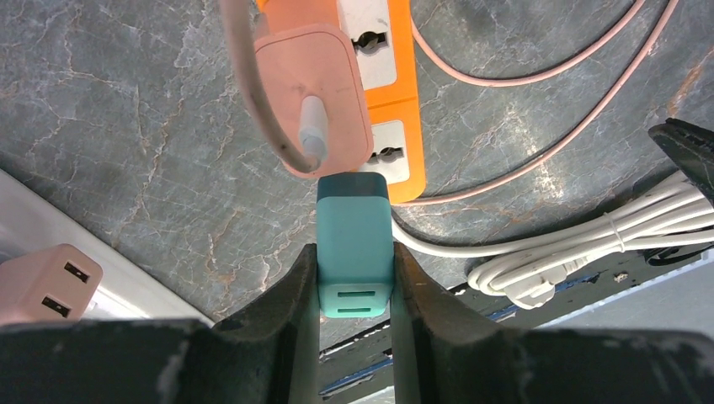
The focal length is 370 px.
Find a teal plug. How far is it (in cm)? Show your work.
Pixel: (355, 246)
Opposite edges: (317, 245), (392, 244)
Apparent span = √((392 − 317)² + (245 − 244)²) = 75 px
Real span ≈ 2.5 cm
Depth = focal length × real span ÷ apparent span = 370 × 2.5 ÷ 75 = 12.3 cm
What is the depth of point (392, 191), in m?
0.174
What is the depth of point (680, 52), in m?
0.179
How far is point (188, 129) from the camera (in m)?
0.173
